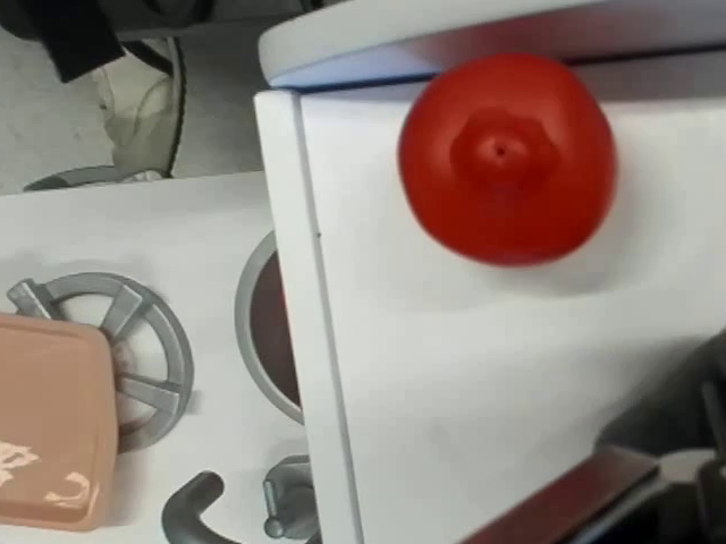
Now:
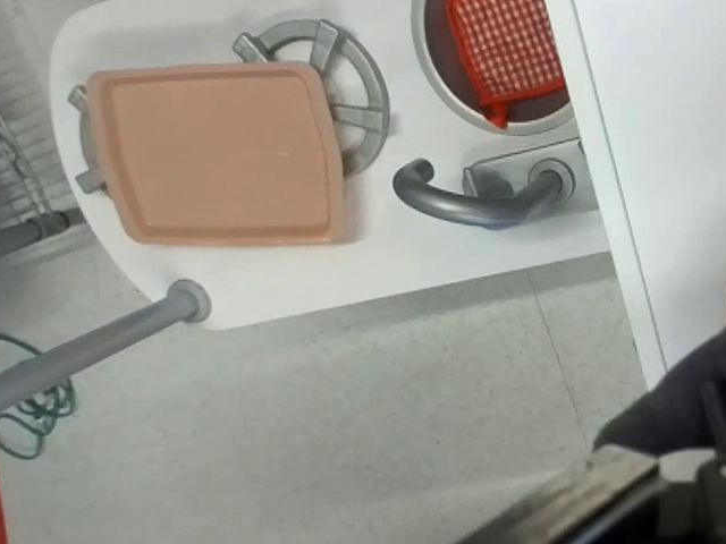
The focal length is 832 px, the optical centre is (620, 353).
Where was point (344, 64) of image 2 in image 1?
[145, 329]
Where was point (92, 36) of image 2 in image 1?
out of view
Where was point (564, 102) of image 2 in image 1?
hidden
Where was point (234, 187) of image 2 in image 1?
out of view
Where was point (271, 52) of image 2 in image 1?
[57, 303]
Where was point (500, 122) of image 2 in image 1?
hidden
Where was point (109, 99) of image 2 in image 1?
out of view
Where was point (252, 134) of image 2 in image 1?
[10, 392]
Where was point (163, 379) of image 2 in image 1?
out of view
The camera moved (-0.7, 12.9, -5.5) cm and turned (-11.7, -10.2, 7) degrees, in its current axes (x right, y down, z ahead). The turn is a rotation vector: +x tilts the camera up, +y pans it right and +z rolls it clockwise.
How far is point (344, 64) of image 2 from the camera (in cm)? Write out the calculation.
In image 1: (145, 329)
Lens distortion: small
With the camera's turn undone = (145, 329) rotated by (11.7, 10.2, -7) degrees = (309, 211)
Disparity in y = 211 - 64 = 147 px
Pixels from centre = 211 - 353 = -142 px
Depth = (focal length · move down - pixels from centre · move ahead) / disparity = (832 · 12.9 - (-142) · (-5.5)) / 147 = (10732.8 - 781) / 147 = 9951.8 / 147 = 67.7 cm
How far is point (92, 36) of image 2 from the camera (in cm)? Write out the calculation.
In image 1: out of view, so can't triangulate
Depth by eye ≈ 70.6 cm
